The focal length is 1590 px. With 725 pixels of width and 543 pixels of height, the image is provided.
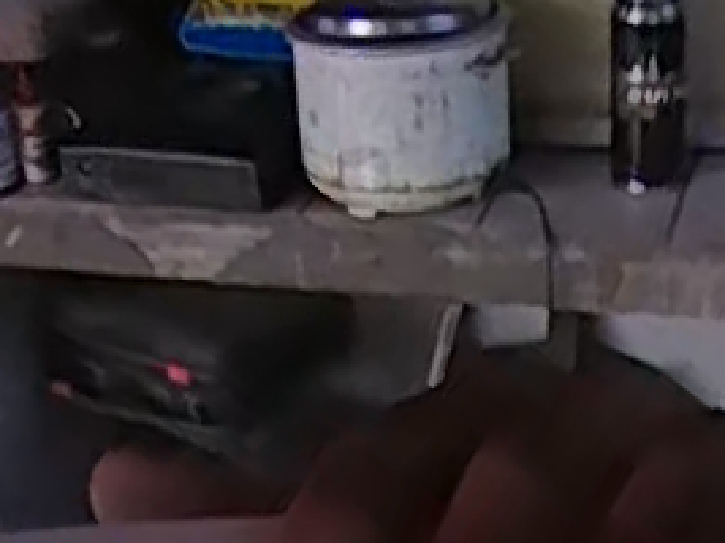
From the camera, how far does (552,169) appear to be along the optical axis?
1.704 m

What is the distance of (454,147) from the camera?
1.598 m

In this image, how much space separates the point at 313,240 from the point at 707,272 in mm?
397

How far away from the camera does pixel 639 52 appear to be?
5.292 ft

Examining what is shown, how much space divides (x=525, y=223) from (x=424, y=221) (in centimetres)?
10.2

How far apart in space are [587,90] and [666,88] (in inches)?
5.95

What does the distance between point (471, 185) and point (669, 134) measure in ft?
0.682

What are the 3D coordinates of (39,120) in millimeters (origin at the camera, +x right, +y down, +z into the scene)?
(-359, -168, 1757)

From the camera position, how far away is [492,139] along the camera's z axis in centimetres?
162.9

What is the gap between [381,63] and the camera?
1571 millimetres

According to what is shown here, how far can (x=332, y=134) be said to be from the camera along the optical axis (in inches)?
62.69

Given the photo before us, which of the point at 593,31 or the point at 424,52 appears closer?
the point at 424,52

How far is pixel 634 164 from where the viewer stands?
1.639 meters

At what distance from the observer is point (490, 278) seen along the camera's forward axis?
1.667 metres

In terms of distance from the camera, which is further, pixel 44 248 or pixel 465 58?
pixel 44 248

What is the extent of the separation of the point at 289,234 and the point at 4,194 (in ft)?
1.156

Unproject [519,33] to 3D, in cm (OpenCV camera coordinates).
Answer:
(17.0, -25.6, 171.8)

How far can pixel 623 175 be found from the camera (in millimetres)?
1653

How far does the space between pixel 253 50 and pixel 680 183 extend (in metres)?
0.531

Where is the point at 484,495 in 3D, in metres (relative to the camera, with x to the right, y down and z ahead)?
(0.019, 0.036, 0.256)
